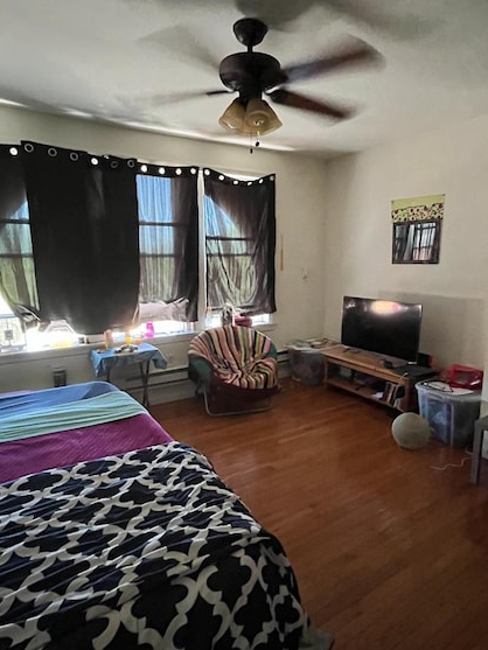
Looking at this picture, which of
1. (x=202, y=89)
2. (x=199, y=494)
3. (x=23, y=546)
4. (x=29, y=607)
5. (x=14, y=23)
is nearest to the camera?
(x=29, y=607)

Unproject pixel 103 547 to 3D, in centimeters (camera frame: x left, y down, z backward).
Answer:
(44, 71, -128)

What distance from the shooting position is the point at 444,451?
2992 mm

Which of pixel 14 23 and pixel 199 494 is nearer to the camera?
pixel 199 494

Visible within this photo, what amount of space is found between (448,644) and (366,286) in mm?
3405

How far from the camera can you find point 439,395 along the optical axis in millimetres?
3064

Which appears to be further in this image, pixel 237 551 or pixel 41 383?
pixel 41 383

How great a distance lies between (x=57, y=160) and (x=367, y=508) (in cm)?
344

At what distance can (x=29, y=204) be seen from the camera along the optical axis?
3229 mm

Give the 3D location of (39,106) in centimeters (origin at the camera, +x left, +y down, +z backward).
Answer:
(157, -168, -311)

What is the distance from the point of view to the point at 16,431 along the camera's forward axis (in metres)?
2.09

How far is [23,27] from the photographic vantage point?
6.56ft

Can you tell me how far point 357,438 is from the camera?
10.6 ft

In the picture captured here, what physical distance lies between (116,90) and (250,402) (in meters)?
2.70

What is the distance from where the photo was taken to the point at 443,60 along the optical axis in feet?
7.50

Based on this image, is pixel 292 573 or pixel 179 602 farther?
pixel 292 573

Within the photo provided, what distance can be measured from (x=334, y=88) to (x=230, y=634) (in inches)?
117

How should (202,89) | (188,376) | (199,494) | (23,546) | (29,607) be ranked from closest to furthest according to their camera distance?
1. (29,607)
2. (23,546)
3. (199,494)
4. (202,89)
5. (188,376)

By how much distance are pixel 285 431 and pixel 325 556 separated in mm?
1414

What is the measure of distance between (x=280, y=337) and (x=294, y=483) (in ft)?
7.85

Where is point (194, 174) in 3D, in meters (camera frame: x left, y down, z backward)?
(0.48, -1.47, -3.91)

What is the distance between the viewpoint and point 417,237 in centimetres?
380

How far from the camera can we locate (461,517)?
7.32 feet
